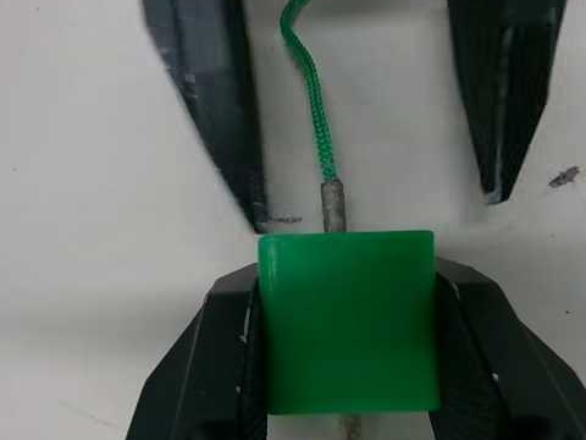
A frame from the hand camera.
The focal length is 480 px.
At what distance from the camera does the dark green block @ [350, 323] appear? Use centimeters. Leave out the unit.
7.5

Determine whether the point at [354, 278] or the point at [402, 208] is closer to the camera.
point at [354, 278]

Tell which is farther away: the point at [396, 165] or the point at [375, 384].
point at [396, 165]

The point at [418, 186] closer than 20 centimeters to the lens?
Yes.

Please determine how far apart the point at [335, 177] and the dark green block @ [350, 323] are. Use centimeters. Leave out the unit.
3.8

Determine the distance from the point at [418, 186] to the point at [375, 384]. Use centimeters. Leave out the unit.
4.7

